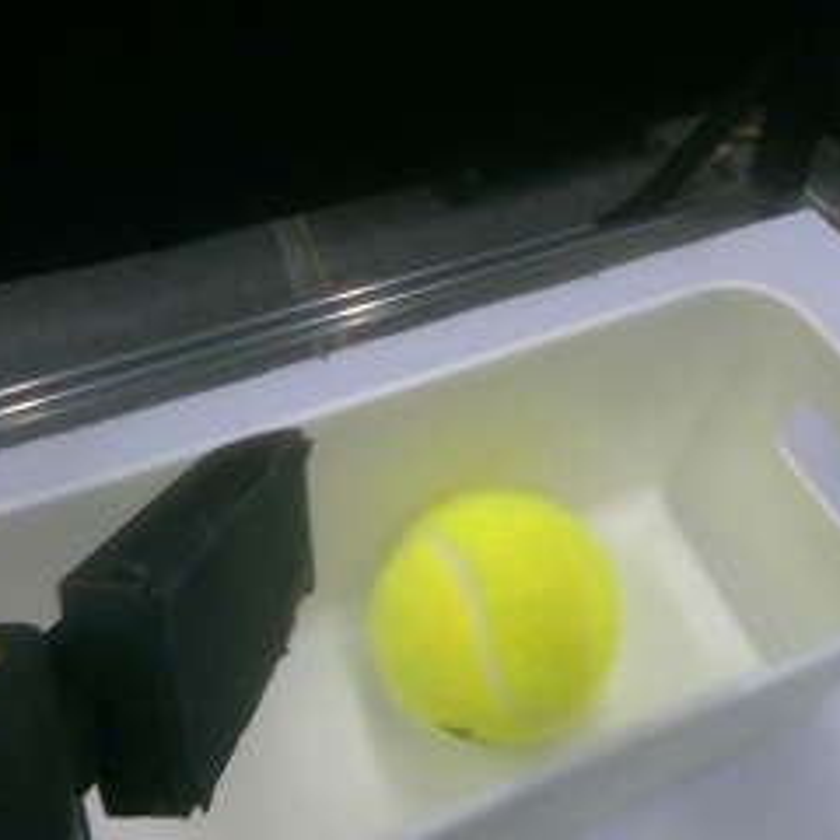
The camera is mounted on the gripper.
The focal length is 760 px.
**Out of the ball and the bin, which is closer in? Return JSON.**
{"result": "ball"}

**Set the gripper width for the ball: how wide is it (inches)? No need to be exact. Return JSON.**
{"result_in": 3}

